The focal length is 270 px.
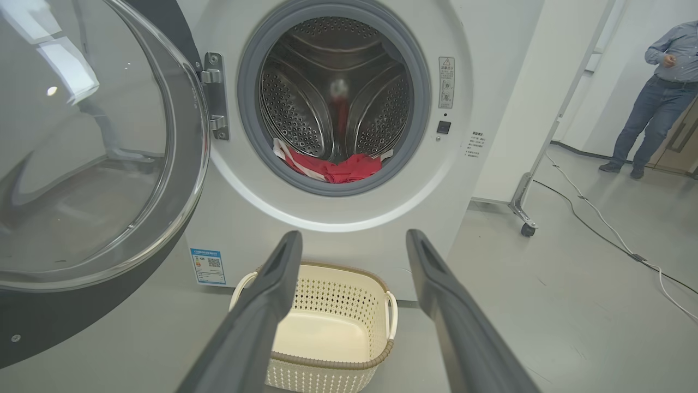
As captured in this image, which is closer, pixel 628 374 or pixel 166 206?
pixel 166 206

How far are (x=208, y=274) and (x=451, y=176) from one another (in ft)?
1.942

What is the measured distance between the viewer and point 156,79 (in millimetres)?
299

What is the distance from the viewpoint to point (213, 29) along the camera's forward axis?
1.321 ft

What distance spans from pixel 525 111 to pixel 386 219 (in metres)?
0.903

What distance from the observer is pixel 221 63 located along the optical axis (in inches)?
16.89

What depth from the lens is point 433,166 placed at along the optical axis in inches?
20.22

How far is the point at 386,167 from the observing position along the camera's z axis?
0.525 meters

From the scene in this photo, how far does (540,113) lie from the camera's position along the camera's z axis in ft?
3.478

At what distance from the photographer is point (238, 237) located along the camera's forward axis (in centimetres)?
57.5

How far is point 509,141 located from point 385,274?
2.861 ft

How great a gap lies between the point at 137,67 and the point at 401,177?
1.419ft

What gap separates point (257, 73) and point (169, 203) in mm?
258

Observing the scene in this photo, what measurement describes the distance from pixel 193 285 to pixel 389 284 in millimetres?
488

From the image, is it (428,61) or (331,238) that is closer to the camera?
(428,61)

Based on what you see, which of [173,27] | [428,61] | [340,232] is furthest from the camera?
[340,232]

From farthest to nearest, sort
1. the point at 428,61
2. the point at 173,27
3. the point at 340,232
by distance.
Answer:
the point at 340,232, the point at 428,61, the point at 173,27

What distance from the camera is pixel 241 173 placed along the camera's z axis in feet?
1.717

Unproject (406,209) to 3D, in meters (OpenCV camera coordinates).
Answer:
(0.121, 0.000, 0.560)

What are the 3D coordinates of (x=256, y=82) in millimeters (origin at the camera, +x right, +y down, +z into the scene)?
(-161, -220, 454)

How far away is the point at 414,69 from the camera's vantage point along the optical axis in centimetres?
43.6

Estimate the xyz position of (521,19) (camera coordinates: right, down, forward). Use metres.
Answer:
(0.262, -0.290, 0.389)

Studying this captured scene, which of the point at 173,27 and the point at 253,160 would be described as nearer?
the point at 173,27
